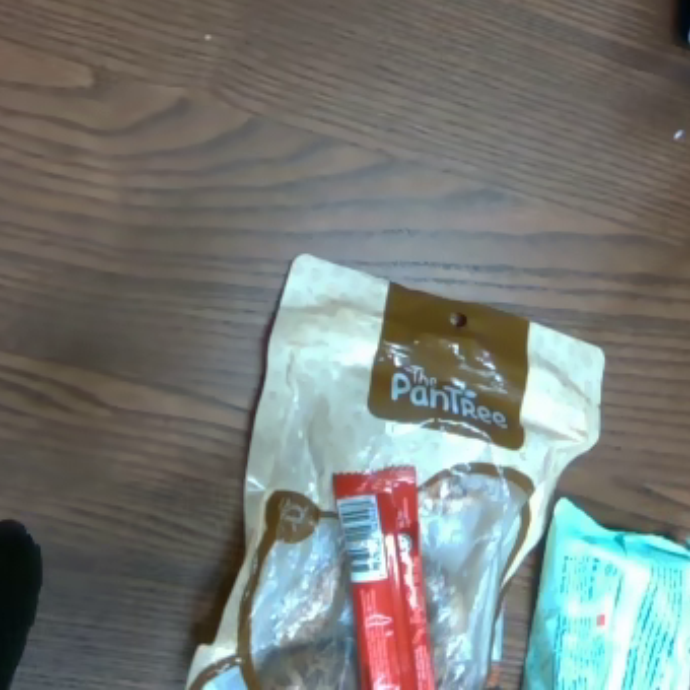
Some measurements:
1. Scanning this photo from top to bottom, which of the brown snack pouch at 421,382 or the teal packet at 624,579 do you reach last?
The teal packet.
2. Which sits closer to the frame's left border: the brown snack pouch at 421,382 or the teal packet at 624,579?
The brown snack pouch.
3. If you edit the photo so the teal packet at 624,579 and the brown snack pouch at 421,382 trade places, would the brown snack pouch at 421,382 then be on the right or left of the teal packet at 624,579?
Right.
